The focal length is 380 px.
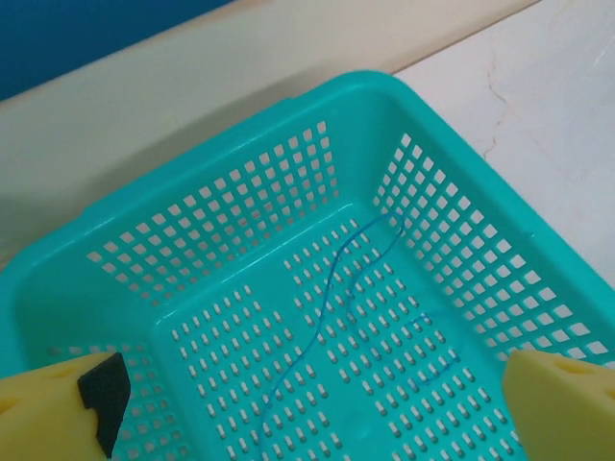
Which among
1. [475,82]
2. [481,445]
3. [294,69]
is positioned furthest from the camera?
[475,82]

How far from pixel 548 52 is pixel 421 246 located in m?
0.254

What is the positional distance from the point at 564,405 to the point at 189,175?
0.636 feet

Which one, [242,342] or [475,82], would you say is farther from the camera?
[475,82]

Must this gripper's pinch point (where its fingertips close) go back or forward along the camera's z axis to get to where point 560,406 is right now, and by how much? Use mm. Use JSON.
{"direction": "back", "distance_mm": 20}

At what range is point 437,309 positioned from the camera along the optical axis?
10.60 inches

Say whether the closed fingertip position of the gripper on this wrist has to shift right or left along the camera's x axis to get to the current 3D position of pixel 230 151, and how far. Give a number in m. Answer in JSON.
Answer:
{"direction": "left", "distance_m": 0.046}

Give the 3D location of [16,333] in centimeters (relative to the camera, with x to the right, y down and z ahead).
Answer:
(-14.6, 5.2, 18.7)

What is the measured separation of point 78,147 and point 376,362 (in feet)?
0.837

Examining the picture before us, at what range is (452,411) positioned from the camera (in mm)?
247

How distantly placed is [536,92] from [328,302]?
272mm

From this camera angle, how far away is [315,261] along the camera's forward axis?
0.290 m

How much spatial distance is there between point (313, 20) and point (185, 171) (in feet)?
0.497

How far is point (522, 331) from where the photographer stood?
21.8 cm

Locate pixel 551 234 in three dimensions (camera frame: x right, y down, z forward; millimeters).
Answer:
(119, 2, 184)

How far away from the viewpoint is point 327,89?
22.7cm

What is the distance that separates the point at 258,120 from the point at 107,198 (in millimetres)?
96

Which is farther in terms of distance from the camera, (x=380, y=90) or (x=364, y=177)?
(x=364, y=177)

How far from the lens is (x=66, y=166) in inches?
10.58

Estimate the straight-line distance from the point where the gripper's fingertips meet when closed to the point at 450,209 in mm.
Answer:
161

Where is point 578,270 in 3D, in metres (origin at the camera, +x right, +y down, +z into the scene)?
(0.128, 0.019, 0.177)

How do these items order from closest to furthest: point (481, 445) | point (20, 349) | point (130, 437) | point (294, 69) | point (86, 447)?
point (86, 447), point (20, 349), point (130, 437), point (481, 445), point (294, 69)

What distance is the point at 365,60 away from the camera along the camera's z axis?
1.099 ft

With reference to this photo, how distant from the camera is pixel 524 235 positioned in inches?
7.43

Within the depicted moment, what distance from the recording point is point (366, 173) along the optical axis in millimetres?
275

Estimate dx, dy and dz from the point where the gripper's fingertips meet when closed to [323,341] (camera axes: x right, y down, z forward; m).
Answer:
(0.009, 0.045, 0.176)

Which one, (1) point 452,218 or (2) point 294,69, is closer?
(1) point 452,218
